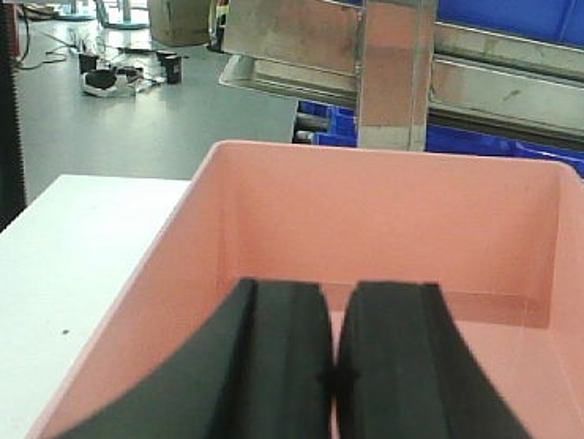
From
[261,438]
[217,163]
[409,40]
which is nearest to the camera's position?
[261,438]

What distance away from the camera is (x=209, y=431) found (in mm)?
76

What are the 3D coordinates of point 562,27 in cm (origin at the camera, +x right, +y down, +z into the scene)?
(26.0, -18.4, 73.2)

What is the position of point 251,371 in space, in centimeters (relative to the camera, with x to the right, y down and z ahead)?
(-0.5, 1.8, 9.3)

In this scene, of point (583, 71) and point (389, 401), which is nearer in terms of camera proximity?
point (389, 401)

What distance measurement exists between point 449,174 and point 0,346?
30.6 cm

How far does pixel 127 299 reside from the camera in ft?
1.163

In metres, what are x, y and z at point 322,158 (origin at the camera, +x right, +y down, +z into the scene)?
(0.020, -0.040, 0.514)

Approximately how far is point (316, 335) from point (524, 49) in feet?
2.265

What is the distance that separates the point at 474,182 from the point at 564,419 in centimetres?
16.1

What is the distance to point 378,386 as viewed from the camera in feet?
0.288

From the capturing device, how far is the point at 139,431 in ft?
0.246

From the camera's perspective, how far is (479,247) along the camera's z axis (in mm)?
547

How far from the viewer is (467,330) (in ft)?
1.699

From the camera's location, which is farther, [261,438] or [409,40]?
[409,40]

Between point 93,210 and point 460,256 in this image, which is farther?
point 93,210

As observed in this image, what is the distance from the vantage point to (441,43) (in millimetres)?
717

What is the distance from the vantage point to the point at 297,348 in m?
0.098

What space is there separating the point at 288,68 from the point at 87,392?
0.480 m

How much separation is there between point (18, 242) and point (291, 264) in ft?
0.717

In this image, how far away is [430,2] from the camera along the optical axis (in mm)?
669

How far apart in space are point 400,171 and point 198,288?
0.153 m

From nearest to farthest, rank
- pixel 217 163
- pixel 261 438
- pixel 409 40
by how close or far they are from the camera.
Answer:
pixel 261 438, pixel 217 163, pixel 409 40
